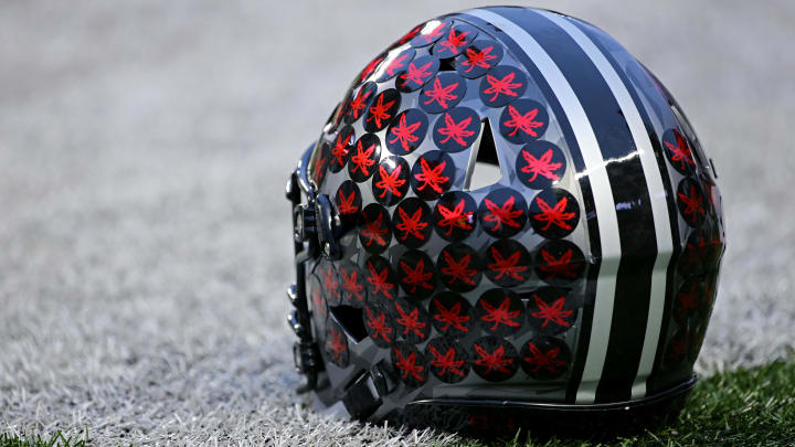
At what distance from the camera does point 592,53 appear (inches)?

27 in

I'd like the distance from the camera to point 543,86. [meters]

0.65 m

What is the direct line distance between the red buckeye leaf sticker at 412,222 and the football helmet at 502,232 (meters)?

0.06 m

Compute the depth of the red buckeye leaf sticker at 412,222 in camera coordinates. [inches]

26 in

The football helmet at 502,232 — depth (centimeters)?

64 cm

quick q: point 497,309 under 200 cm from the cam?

yep

